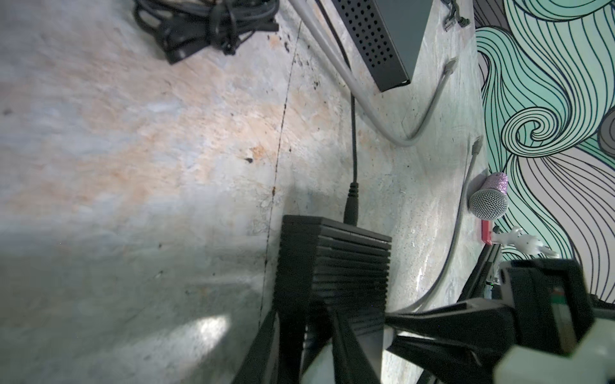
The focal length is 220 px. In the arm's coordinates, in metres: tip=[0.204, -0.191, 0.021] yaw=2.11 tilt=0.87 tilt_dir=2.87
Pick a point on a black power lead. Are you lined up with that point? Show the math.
Black power lead: at (351, 199)
Spot straight below the gripper: (301, 322)
Offset right in the picture ≈ 0.038 m
Offset up in the picture ≈ 0.052 m
Picture right, in the arm's axes = (cos(yaw), sin(yaw)) = (cos(2.11), sin(2.11)) = (-0.513, 0.858)
Picture up, in the arm's axes = (-sin(yaw), cos(yaw)) = (-0.858, -0.513)
Move = offset right * picture right + offset up * picture up = 0.038 * (-0.513, 0.858) + 0.052 * (-0.858, -0.513) = (-0.064, 0.006) m
Target = tip + move = (0.204, -0.191) + (-0.064, 0.006) = (0.140, -0.185) m
Length of the move = sqrt((-0.064)^2 + 0.006^2) = 0.064 m
Lined up (within 0.02 m)? 0.064 >= 0.02, so no
